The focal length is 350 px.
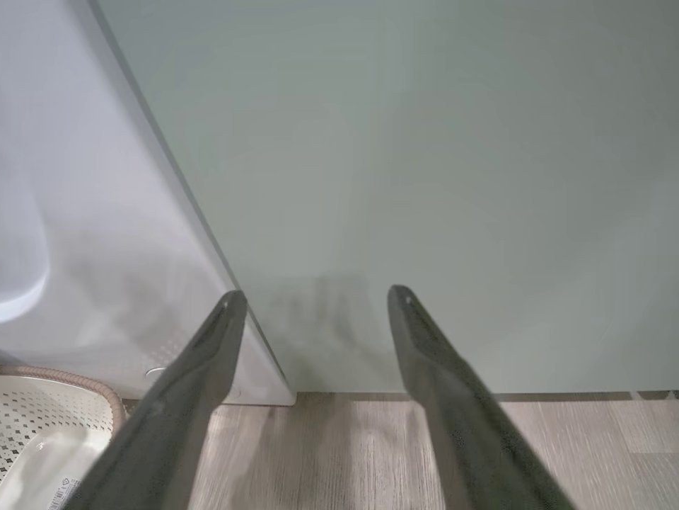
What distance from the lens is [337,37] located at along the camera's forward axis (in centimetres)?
12.1

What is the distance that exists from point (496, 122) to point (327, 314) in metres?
0.17

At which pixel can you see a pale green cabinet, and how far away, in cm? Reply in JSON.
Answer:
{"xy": [467, 176], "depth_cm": 16.5}

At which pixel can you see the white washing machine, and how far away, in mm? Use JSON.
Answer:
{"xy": [79, 176], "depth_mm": 166}

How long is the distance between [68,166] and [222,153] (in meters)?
0.08

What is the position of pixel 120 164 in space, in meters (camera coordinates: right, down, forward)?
(-0.108, -0.044, 0.161)

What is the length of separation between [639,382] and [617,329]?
0.13m

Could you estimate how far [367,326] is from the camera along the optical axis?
0.27 metres

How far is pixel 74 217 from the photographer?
0.616 ft

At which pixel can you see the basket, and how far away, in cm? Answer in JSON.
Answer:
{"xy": [8, 426], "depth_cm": 41.0}

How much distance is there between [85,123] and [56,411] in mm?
437

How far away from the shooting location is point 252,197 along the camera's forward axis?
175 millimetres

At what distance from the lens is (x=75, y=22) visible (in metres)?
0.12

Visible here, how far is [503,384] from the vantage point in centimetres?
34.6

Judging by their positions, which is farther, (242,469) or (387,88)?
(242,469)

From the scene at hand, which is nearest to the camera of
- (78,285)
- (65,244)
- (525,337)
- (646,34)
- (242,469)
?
(646,34)

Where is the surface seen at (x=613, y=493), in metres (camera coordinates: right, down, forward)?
(0.286, 0.249, 0.361)

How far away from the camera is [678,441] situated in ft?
1.26

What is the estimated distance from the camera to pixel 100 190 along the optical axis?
0.17 metres

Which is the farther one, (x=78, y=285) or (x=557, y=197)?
(x=78, y=285)
